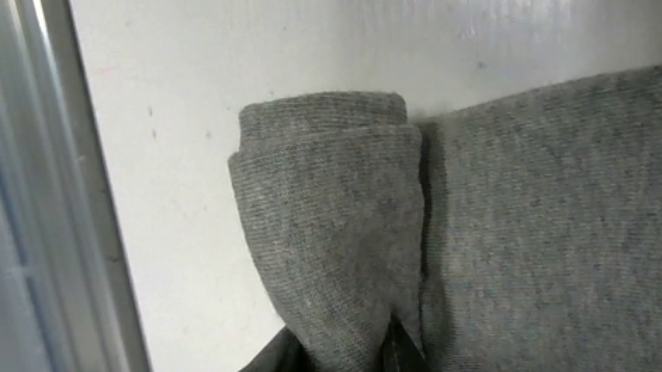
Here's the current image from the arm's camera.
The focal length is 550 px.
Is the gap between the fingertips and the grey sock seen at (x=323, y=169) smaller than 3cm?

No.

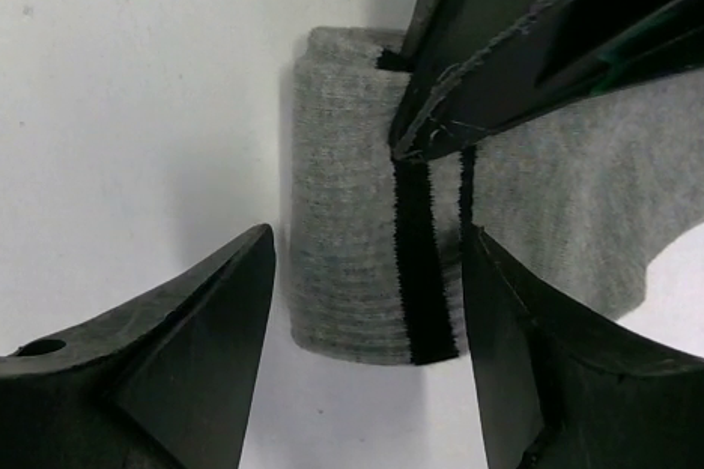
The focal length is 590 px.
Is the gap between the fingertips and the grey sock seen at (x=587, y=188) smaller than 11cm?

Yes.

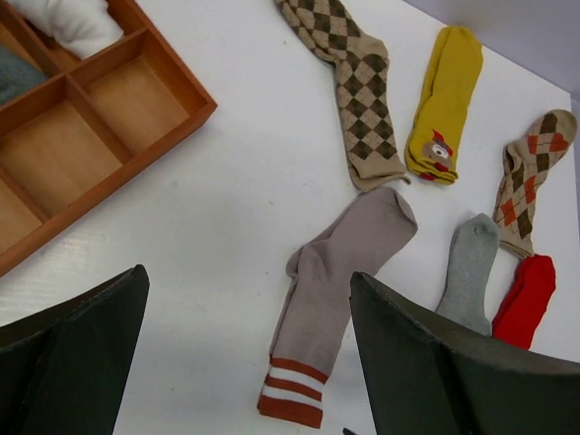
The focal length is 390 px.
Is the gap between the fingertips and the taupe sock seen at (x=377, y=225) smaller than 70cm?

Yes.

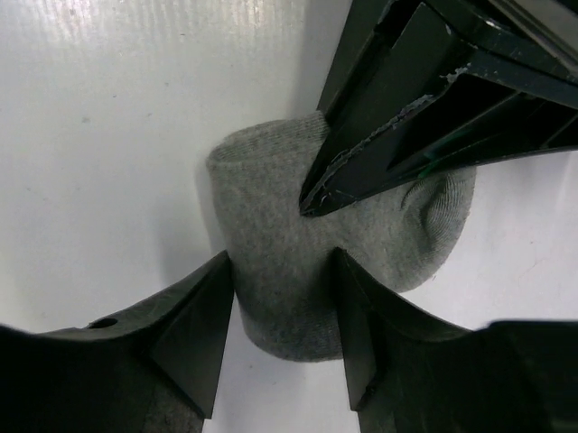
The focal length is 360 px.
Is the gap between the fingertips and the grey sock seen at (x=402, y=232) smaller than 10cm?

Yes.

